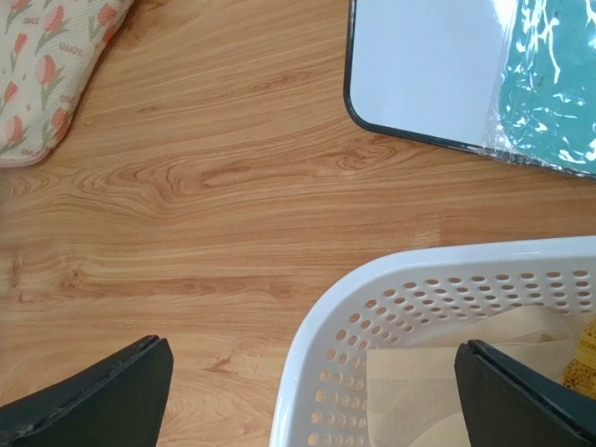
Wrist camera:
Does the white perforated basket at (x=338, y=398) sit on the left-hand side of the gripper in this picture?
No.
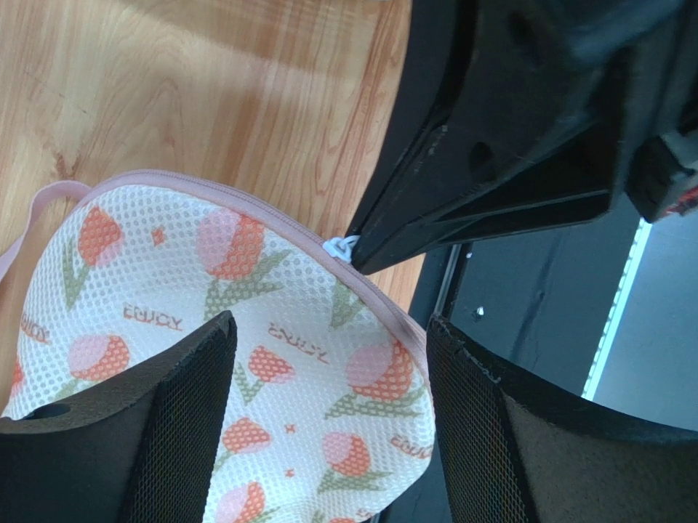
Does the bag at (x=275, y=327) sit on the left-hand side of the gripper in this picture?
Yes.
